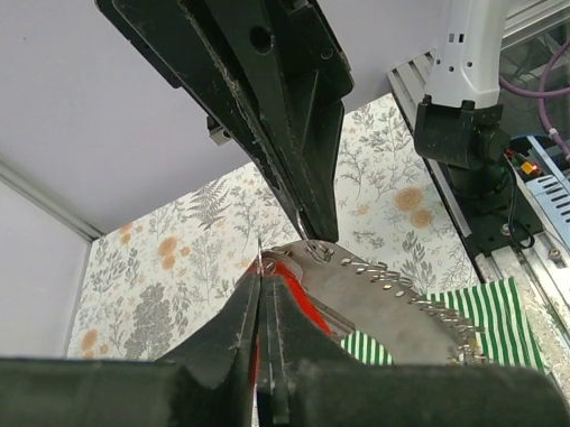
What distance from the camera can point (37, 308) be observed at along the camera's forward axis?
0.81 m

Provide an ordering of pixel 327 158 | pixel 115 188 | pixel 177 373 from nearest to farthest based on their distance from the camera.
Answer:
pixel 177 373 < pixel 327 158 < pixel 115 188

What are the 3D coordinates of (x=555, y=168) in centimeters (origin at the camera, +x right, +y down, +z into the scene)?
(32.8, -5.4, 53.9)

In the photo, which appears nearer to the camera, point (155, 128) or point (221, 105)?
point (221, 105)

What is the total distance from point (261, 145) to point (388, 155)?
54.6 cm

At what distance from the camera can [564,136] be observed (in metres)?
0.56

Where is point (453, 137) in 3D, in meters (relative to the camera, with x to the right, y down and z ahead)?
(0.178, -0.080, 0.468)

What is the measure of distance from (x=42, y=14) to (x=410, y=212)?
2.070ft

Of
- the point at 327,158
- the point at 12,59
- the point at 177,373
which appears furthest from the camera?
the point at 12,59

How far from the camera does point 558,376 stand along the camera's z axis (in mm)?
413

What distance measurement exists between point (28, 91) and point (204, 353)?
83.9 centimetres

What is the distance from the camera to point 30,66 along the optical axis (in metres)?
0.72

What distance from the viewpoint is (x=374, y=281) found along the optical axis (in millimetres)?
179

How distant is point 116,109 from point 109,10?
0.69m

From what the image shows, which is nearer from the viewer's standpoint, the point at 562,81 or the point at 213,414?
the point at 213,414

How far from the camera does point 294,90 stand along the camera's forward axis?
19.6 centimetres

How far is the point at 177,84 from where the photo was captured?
192 millimetres

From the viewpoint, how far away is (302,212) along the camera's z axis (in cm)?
17.0

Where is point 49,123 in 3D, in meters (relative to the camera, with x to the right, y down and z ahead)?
(-0.441, -0.169, 0.803)

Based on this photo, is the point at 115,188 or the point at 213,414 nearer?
the point at 213,414

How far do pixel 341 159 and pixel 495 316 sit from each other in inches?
14.11

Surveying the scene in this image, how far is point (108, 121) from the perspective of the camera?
32.09 inches

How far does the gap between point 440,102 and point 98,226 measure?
2.699ft
